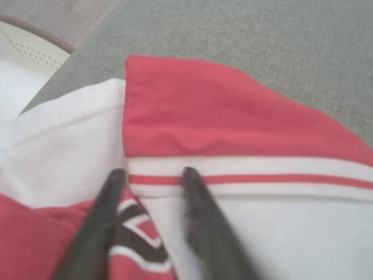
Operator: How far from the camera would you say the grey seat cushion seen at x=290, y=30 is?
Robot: 191 mm
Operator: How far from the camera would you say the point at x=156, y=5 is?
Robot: 195 mm
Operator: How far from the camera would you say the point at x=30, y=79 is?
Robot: 465 mm
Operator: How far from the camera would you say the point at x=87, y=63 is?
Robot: 159 mm
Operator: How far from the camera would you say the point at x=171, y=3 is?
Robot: 197 mm
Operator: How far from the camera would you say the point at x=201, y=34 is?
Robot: 181 mm
